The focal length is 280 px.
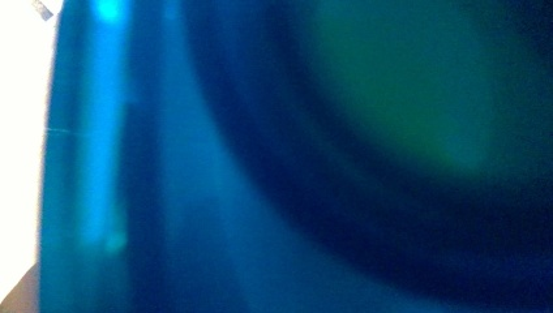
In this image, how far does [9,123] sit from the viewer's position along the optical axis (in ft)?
0.696

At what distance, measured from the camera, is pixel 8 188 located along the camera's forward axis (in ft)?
0.652

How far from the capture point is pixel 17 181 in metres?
0.199

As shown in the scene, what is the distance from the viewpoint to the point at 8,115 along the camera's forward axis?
214 mm

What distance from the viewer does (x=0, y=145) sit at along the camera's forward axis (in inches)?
8.18
